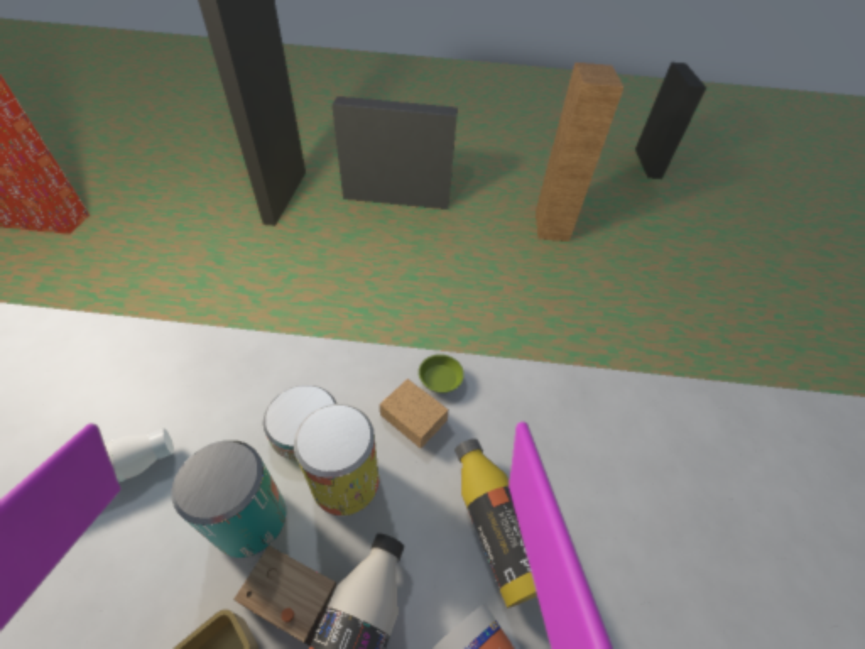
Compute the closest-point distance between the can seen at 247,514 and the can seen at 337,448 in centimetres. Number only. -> 2.8
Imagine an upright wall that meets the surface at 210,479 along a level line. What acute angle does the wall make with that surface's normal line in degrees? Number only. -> 0
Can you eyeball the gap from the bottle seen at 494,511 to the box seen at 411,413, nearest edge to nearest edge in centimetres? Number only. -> 3.7
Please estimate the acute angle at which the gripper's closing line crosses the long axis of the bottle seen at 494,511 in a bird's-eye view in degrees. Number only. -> 71
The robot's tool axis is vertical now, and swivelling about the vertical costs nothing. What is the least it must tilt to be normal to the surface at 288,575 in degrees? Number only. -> 0
